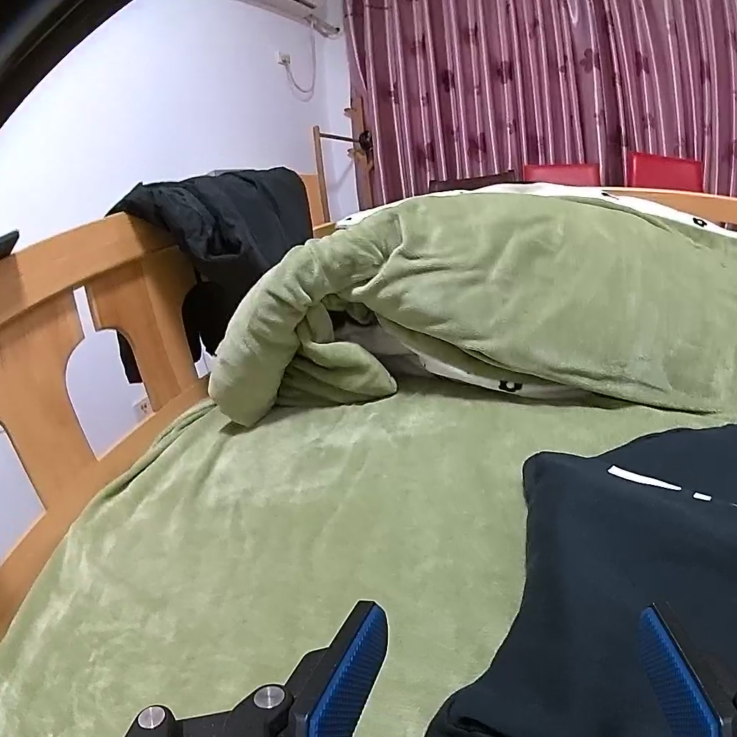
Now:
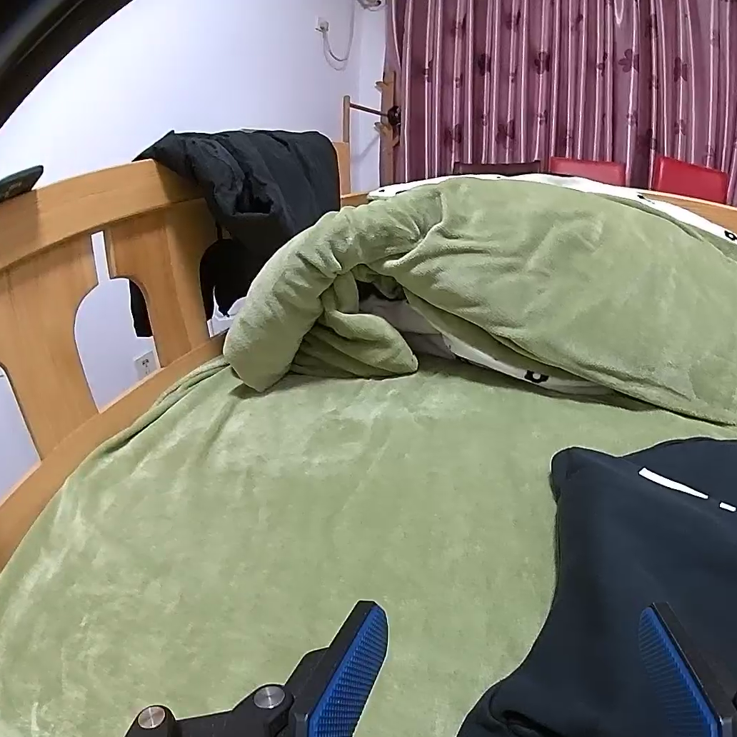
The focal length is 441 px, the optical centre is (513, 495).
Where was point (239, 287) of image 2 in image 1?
[220, 327]
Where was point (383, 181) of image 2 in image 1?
[362, 206]
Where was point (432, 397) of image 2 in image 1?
[409, 416]
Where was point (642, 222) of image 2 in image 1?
[604, 219]
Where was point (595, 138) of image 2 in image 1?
[566, 141]
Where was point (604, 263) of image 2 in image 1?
[567, 265]
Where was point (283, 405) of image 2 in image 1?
[269, 438]
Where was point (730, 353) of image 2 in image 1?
[704, 339]
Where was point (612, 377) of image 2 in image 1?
[584, 378]
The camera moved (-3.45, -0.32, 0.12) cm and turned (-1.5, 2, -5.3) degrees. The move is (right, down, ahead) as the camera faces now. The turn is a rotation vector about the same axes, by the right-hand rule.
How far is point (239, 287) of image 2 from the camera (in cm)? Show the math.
Same point in image 1: (220, 327)
Lens distortion: too large to triangulate
Depth by eye ~ 59.5 cm
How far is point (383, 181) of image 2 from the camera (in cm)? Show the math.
Same point in image 1: (362, 206)
Lens distortion: too large to triangulate
Depth by eye ~ 185.9 cm
